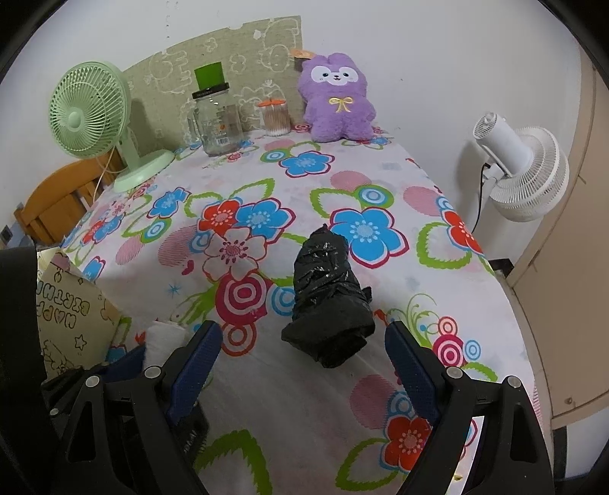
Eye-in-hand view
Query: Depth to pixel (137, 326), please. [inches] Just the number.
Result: 6.7
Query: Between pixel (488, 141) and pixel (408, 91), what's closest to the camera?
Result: pixel (488, 141)
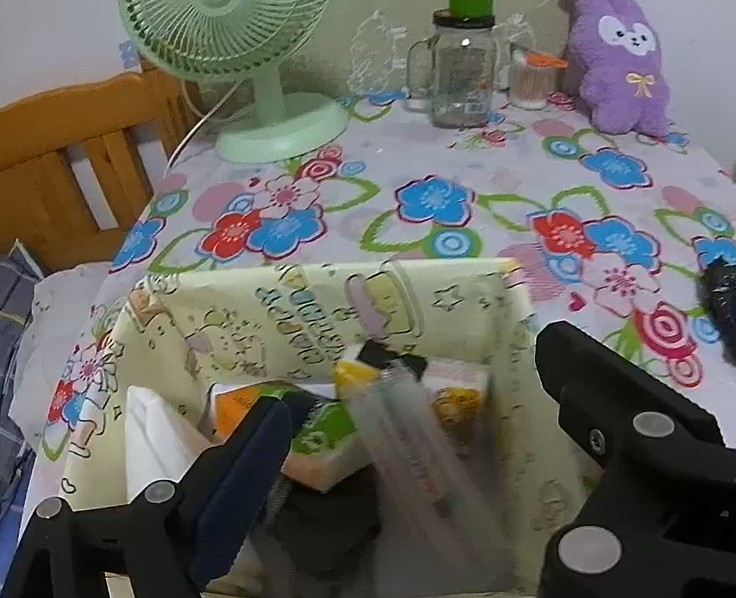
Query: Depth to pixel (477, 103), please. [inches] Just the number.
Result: 18.1
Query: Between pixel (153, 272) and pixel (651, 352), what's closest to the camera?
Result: pixel (651, 352)
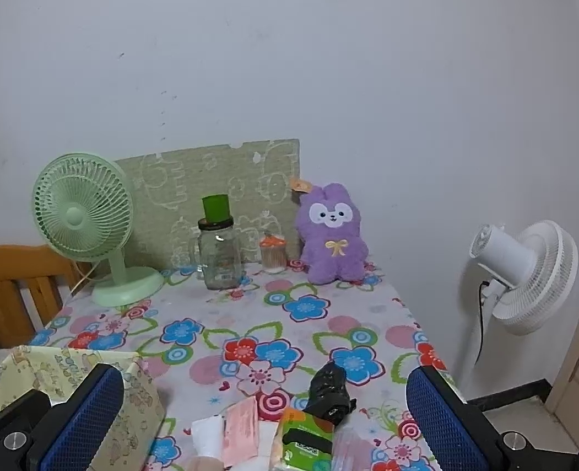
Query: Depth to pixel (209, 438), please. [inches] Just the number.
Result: 11.6
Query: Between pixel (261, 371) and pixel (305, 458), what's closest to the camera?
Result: pixel (305, 458)
